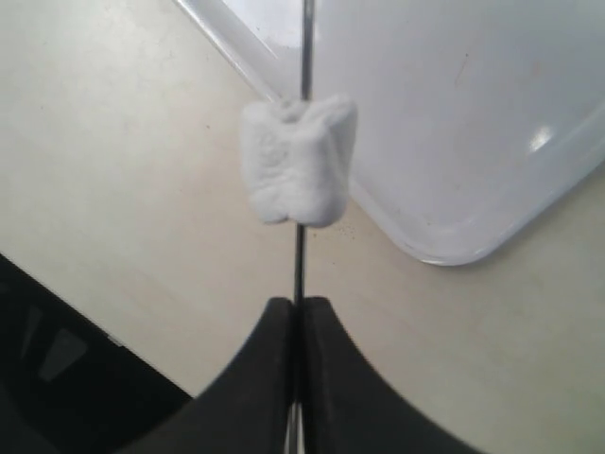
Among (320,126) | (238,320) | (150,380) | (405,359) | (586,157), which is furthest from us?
(150,380)

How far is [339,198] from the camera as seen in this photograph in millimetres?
98

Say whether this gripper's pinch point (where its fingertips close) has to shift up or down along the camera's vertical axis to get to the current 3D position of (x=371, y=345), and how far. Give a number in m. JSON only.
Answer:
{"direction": "down", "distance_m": 0.038}

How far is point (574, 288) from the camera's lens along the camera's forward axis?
210mm

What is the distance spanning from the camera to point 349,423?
0.066 meters

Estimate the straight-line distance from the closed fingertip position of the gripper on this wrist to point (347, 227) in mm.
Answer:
124

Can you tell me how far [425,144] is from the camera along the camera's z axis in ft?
0.754

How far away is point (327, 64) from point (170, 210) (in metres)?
0.120

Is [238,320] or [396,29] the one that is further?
[238,320]

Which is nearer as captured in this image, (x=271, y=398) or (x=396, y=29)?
(x=271, y=398)

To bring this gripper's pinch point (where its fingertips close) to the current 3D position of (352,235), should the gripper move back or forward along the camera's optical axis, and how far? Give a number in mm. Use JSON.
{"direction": "forward", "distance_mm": 119}

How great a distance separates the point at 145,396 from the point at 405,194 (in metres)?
0.198

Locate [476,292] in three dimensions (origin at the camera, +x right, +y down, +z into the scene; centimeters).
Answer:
(8.3, 4.0, 22.2)

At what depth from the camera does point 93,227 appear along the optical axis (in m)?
0.283

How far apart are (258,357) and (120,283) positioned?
0.216 metres

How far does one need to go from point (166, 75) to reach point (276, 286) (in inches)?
5.41

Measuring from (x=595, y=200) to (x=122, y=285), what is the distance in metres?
0.250

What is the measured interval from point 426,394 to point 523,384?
44mm

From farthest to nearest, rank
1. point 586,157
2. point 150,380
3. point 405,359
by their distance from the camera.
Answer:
point 150,380 > point 405,359 > point 586,157

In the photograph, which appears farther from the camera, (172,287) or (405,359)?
(172,287)

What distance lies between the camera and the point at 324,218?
96 millimetres

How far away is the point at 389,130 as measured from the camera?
0.771ft

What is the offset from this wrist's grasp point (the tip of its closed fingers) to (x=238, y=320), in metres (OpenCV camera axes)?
(-0.034, 0.030, 0.136)

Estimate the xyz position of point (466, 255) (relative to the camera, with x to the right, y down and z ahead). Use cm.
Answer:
(7.8, 2.3, 22.1)

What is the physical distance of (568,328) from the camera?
21.0 centimetres

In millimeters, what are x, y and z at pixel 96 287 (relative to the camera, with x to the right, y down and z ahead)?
(-123, 48, 282)

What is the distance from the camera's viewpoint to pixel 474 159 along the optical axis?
223 mm
